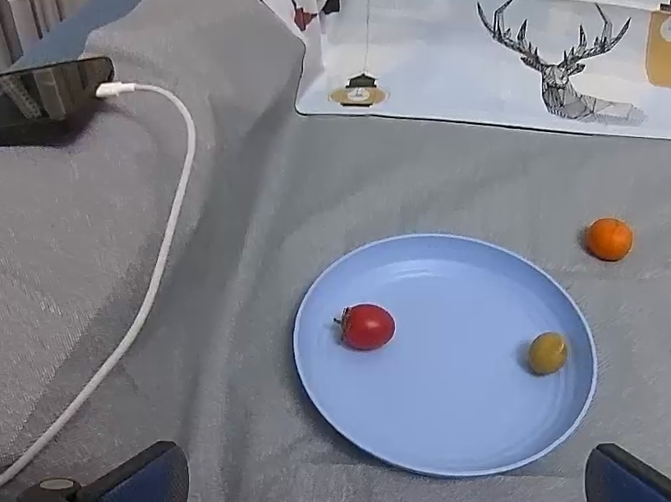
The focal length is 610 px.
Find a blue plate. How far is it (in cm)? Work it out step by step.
Pixel: (448, 435)
Endpoints: (293, 355), (596, 355)
Size in pixels = 596 - 293 = 303 px
True size ≈ 19.9 cm
Distance from the camera = focal length · true size / size in pixels = 610 · 19.9 / 303 = 40.1 cm
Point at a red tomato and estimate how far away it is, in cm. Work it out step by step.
Pixel: (366, 326)
Endpoints: (338, 331), (395, 323)
Size in pixels = √((395 - 338)² + (331 - 323)²) = 58 px
True size ≈ 3.7 cm
Distance from the camera = focal length · true size / size in pixels = 610 · 3.7 / 58 = 38.9 cm
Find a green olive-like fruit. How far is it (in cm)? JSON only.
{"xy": [547, 353], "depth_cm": 38.9}
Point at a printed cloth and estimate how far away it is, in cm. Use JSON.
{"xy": [654, 66], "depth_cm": 69.0}
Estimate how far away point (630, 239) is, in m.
0.487
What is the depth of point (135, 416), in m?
0.274
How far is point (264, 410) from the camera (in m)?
0.371
